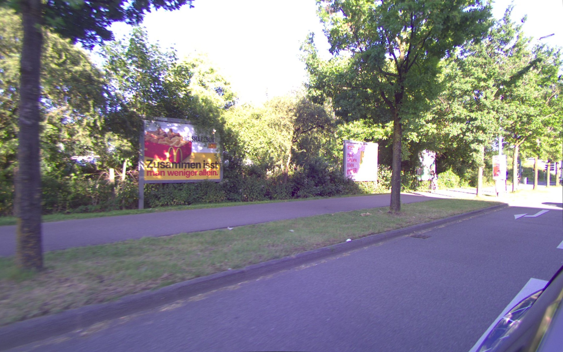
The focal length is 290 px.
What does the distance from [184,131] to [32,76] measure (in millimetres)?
9920

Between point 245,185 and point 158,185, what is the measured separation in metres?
4.02

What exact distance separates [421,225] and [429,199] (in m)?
7.89

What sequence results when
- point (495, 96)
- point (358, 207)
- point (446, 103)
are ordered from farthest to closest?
point (446, 103), point (495, 96), point (358, 207)

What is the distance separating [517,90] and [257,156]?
570 inches

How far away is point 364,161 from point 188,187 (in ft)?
44.7

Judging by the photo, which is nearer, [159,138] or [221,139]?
[159,138]

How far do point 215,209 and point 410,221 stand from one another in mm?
6152

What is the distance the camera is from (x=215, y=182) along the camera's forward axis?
46.9ft

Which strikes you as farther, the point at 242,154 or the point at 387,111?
the point at 242,154

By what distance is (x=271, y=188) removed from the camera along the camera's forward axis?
16.1 metres

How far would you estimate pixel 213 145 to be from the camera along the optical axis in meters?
14.4

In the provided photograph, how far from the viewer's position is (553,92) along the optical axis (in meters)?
20.8

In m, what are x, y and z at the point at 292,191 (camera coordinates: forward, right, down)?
(20.28, 1.02, 1.24)

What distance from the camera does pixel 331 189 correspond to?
59.9 feet

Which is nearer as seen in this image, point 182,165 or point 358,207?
point 358,207

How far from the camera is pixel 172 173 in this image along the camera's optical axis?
13.3m

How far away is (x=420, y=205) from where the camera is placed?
1231 cm

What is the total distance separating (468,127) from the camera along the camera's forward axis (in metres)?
15.0

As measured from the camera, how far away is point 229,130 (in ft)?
45.9

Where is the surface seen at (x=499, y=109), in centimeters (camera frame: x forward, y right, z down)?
(1511, 1149, -316)

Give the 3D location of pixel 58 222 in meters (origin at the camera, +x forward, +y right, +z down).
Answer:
(7.21, -5.42, 1.19)

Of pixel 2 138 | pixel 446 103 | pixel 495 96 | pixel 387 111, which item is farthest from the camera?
pixel 446 103
